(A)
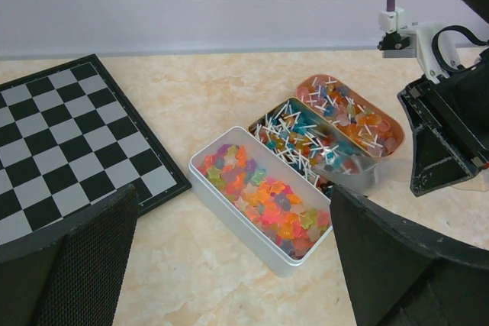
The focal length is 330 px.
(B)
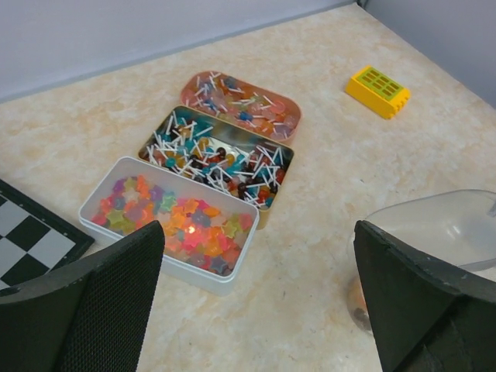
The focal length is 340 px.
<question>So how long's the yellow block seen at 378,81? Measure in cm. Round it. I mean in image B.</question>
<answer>About 10 centimetres.</answer>
